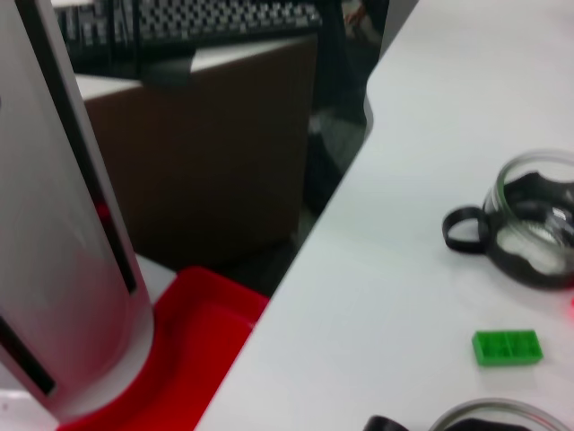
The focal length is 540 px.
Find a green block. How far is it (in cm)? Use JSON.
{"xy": [497, 347], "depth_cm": 28.9}
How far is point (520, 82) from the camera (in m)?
0.442
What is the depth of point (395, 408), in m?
0.278
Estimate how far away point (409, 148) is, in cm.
39.5
